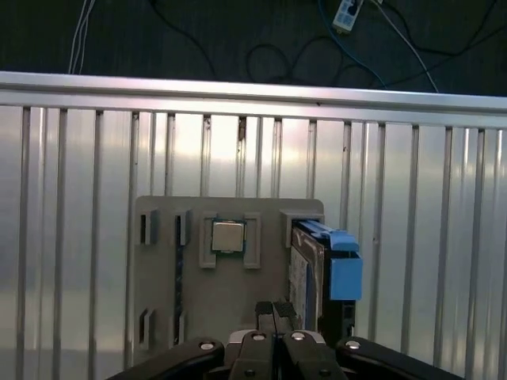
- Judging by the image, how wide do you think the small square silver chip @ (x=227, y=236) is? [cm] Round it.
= 3
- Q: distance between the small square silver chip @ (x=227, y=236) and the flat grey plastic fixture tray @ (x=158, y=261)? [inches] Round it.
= 3
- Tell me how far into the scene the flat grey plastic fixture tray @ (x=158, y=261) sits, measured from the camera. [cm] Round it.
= 34
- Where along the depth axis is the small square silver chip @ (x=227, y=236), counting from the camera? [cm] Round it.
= 33
